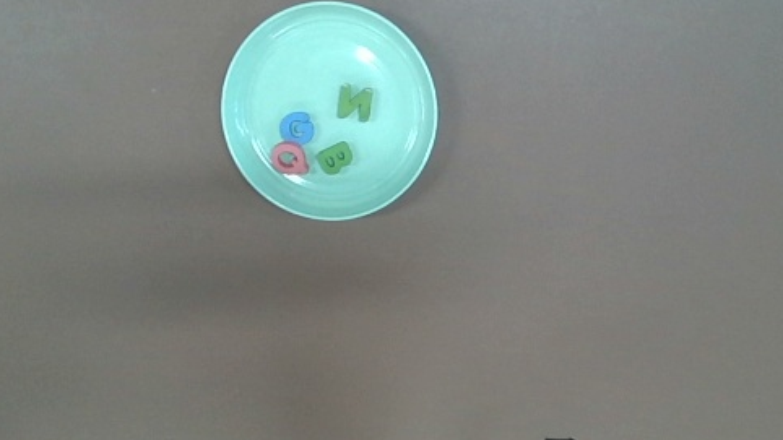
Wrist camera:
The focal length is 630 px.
<question>will need to grip the green plate at 328,91, how wide is it
Measure in millimeters. Roughly is fine.</question>
<answer>196 mm</answer>
